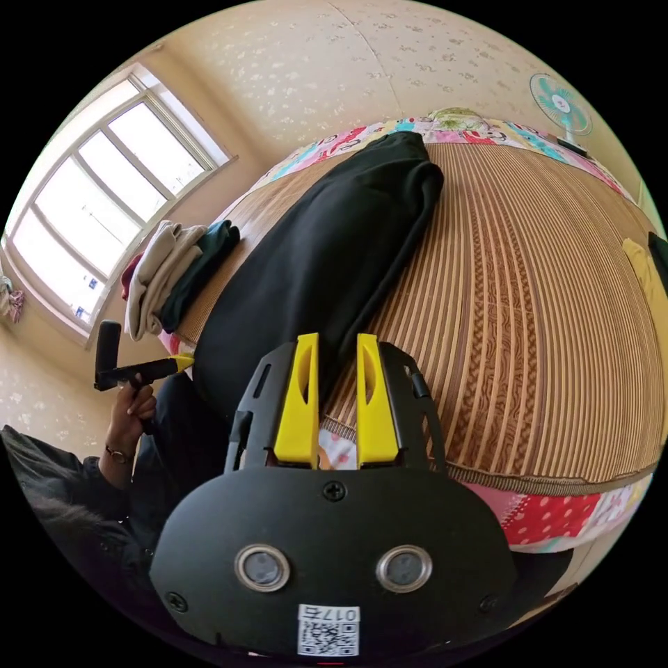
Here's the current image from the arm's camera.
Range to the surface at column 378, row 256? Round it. Roughly 15 cm
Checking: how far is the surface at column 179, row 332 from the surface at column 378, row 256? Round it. Roughly 39 cm
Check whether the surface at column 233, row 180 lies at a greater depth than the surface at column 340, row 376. Yes
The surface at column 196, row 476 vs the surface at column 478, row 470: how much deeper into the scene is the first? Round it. Roughly 14 cm
